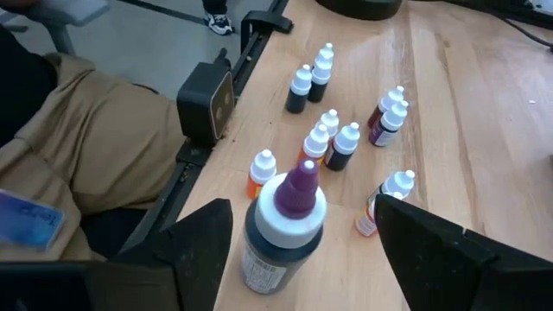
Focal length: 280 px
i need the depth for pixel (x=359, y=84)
About 12.4 in.
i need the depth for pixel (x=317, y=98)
About 11.1 in.
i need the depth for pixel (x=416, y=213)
About 3.4 in.
